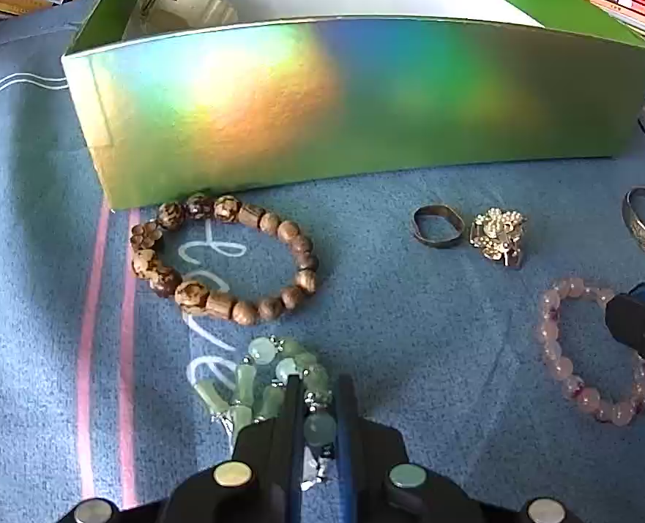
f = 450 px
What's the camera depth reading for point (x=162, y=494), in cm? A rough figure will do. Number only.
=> 11
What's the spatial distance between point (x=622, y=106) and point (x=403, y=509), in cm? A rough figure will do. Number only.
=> 23
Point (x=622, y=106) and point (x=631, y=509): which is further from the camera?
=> point (x=622, y=106)
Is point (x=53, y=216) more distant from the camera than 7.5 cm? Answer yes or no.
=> Yes.
